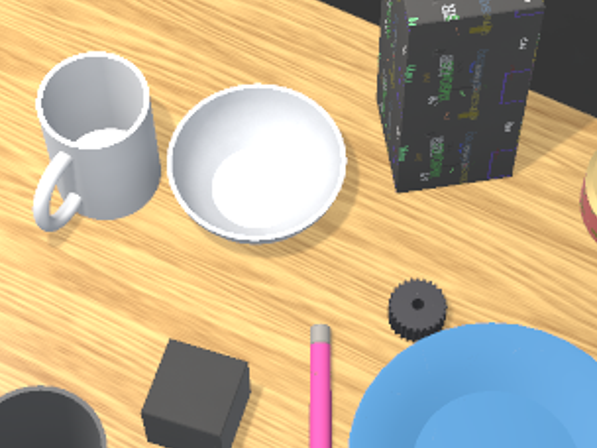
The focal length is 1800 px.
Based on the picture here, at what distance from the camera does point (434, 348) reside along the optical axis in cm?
107.5

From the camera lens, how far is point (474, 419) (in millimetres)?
1068

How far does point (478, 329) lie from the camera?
1079mm

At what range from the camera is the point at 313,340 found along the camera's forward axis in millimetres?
1085

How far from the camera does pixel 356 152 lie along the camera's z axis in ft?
3.797

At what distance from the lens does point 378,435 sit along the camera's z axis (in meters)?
1.054

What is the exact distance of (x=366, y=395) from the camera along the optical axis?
3.477 ft

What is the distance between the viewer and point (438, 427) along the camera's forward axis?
3.498 feet
